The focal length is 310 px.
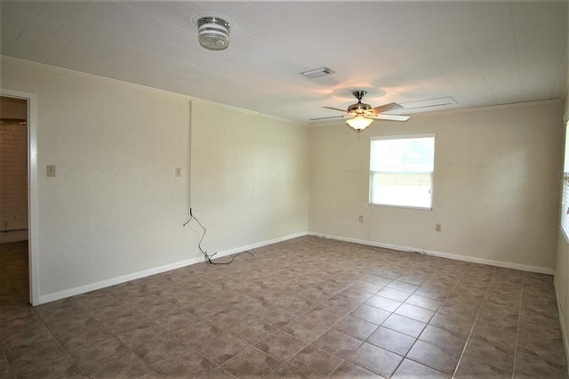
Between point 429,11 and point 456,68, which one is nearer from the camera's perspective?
point 429,11

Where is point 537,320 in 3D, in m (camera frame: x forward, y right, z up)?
(2.91, 2.39, -1.24)

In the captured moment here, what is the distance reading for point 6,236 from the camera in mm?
5824

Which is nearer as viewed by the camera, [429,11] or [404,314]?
[429,11]

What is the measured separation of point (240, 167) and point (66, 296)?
292 cm

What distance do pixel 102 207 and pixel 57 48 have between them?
1.71 meters

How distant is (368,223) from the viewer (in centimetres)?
596

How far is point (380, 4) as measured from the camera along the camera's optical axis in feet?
6.15

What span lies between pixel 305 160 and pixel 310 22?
4574mm

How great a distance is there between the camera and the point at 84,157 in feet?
11.2

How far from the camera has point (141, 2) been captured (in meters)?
1.93

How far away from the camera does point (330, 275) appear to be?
13.7 feet

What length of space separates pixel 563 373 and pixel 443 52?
2556 millimetres

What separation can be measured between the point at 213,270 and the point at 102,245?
141 cm

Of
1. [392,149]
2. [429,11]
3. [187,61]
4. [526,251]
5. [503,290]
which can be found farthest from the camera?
[392,149]

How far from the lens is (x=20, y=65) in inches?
116

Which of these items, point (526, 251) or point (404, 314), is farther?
point (526, 251)

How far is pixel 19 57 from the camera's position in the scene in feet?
9.46

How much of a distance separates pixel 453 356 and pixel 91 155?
4.00 meters

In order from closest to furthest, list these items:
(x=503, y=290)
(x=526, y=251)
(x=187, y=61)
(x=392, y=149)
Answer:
(x=187, y=61)
(x=503, y=290)
(x=526, y=251)
(x=392, y=149)

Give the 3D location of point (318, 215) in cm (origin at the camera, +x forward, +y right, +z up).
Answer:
(670, 74, -57)

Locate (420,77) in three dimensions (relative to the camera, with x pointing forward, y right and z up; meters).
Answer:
(3.30, 1.46, 1.20)

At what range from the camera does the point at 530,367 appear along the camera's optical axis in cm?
221
